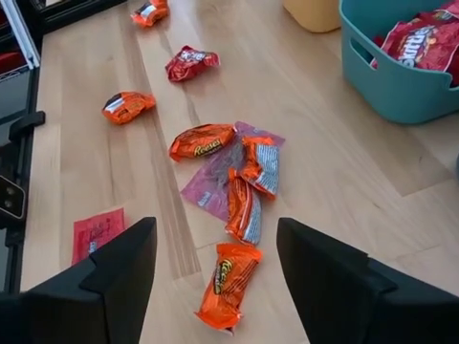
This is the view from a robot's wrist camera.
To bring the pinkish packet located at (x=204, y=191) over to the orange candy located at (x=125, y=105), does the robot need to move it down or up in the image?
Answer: Up.
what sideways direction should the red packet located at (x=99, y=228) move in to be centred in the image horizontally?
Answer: Right.
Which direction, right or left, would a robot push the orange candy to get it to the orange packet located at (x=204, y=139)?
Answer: Right.
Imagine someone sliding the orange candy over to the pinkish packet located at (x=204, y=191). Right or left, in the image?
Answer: Right.
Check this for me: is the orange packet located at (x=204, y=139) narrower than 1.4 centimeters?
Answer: Nope.
